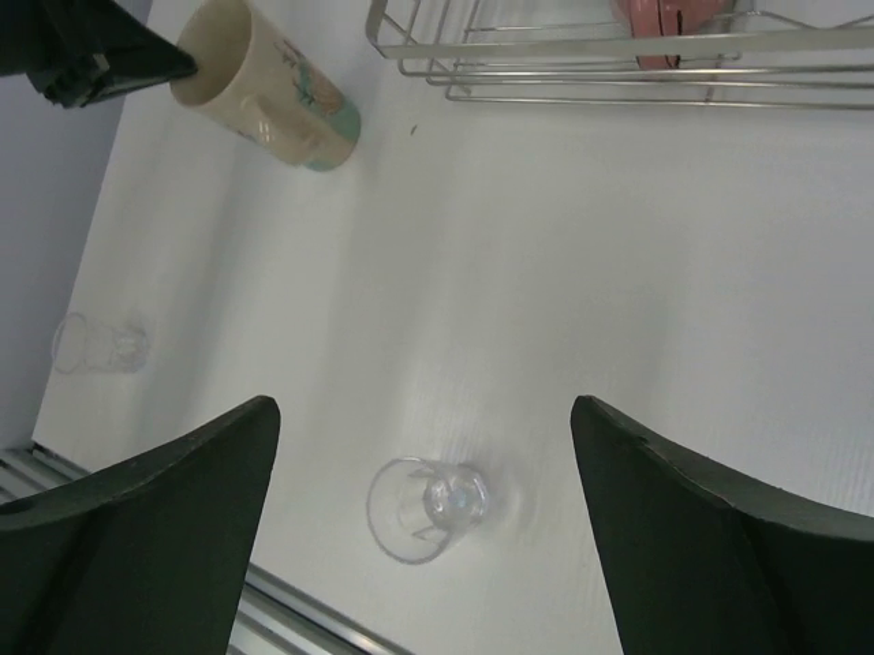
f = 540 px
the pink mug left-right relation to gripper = right
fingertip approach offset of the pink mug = 10 inches
